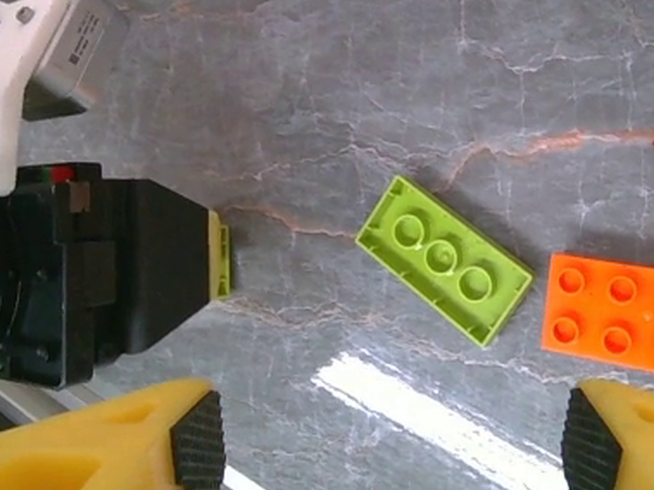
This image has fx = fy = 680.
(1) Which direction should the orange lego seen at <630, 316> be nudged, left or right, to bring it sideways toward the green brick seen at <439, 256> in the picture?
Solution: left
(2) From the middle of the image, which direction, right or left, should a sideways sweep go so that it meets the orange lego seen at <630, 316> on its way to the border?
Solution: right
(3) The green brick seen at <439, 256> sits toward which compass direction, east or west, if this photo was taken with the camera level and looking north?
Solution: east
